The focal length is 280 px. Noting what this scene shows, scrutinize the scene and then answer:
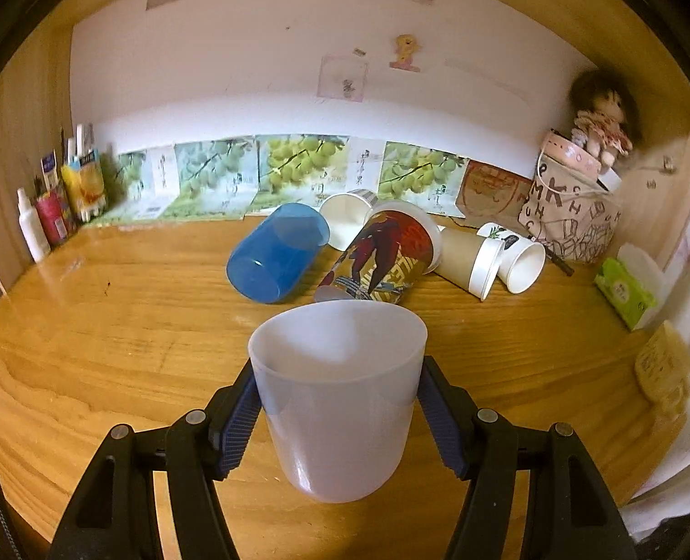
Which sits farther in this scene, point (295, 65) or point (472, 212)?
point (472, 212)

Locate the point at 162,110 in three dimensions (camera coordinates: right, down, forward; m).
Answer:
(-0.311, -0.296, 0.337)

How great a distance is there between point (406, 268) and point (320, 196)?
11.00 inches

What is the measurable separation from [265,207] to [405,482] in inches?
15.62

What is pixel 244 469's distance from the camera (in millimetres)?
140

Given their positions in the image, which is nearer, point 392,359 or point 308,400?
point 308,400

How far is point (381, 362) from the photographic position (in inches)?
4.32

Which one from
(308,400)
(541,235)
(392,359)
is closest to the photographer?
(308,400)

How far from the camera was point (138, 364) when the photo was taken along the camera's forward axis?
18.2 cm

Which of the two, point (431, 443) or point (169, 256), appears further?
point (169, 256)

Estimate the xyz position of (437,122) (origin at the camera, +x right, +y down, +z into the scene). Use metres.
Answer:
(0.156, -0.266, 0.400)

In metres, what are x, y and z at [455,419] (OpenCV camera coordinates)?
(0.033, 0.041, 0.070)

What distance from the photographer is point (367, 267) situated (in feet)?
0.700

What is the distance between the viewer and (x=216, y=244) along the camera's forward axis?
0.326 meters

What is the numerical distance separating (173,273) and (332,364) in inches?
9.92

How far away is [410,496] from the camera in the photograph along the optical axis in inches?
5.40

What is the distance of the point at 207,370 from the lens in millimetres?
193

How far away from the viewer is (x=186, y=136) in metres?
0.377

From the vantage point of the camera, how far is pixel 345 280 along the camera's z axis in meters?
0.208

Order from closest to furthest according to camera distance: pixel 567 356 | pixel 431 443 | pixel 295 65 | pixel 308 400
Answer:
pixel 308 400 → pixel 431 443 → pixel 567 356 → pixel 295 65

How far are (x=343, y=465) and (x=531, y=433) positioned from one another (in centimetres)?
6.4

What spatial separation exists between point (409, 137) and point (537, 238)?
0.310m

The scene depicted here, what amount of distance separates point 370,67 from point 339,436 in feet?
1.517
